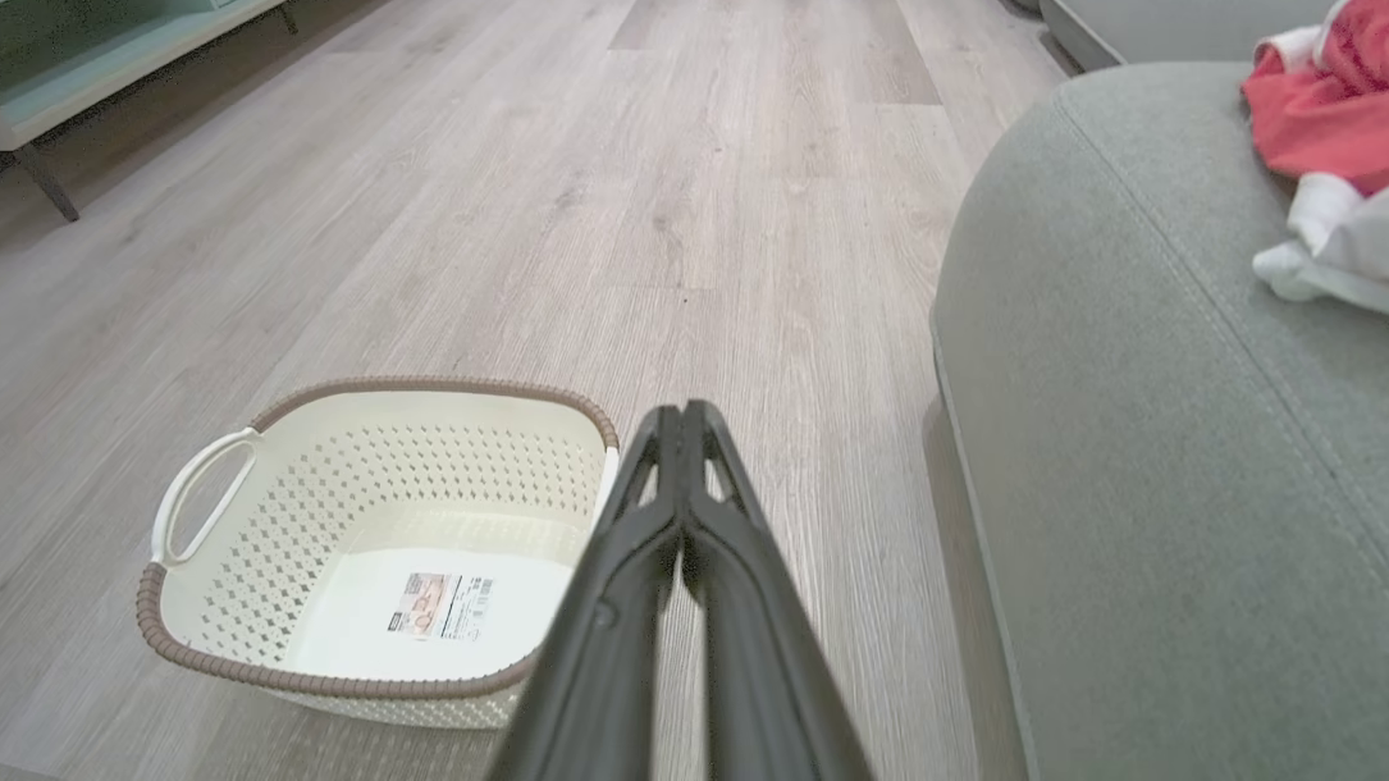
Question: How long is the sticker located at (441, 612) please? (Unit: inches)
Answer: Somewhere around 3.0 inches.

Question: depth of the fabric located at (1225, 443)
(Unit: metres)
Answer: Depth: 0.238 metres.

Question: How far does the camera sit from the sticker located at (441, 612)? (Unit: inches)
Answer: Looks like 20.7 inches.

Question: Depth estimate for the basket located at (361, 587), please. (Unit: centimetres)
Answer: Its depth is about 54.6 centimetres.

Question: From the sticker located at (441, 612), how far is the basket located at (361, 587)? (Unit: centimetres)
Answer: 7.9 centimetres or so.

